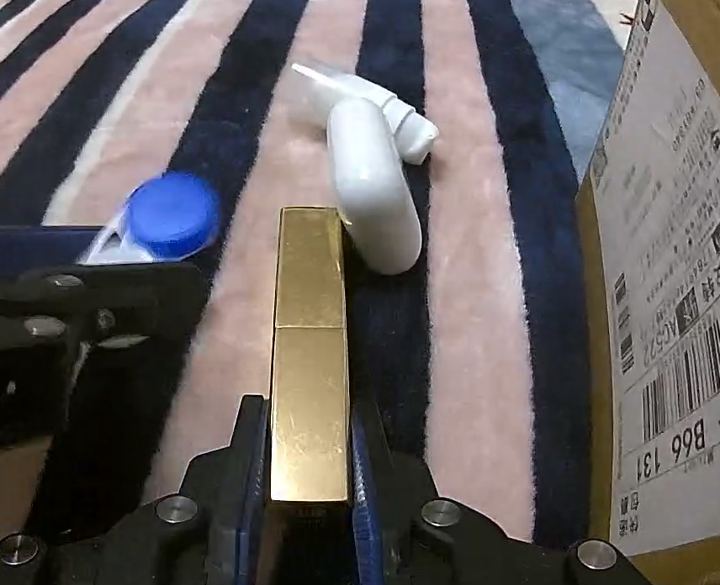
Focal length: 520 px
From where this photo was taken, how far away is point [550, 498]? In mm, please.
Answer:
125 millimeters
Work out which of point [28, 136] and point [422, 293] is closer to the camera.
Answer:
Point [422, 293]
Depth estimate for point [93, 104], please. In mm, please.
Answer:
201 millimeters
